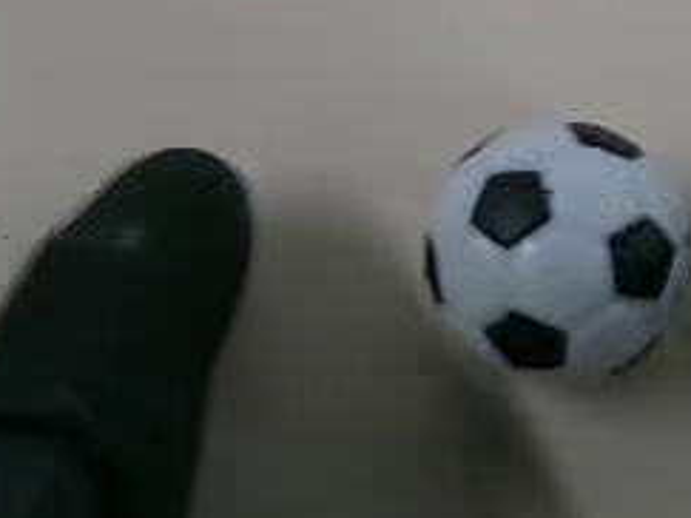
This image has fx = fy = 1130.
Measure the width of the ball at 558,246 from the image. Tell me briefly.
roughly 0.022 meters

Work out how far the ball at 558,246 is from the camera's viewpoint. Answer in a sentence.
The ball at 558,246 sits about 0.088 meters away.

